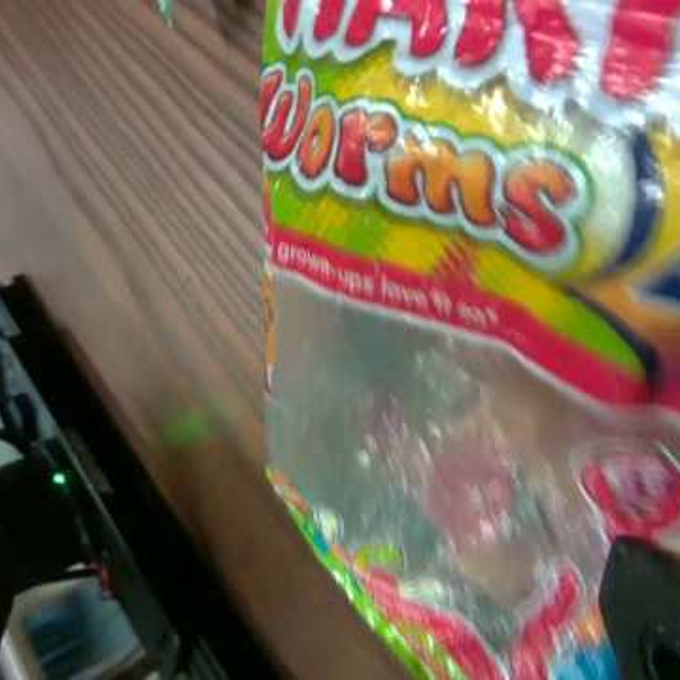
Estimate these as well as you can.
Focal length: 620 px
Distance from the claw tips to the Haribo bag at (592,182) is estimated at 7 cm.
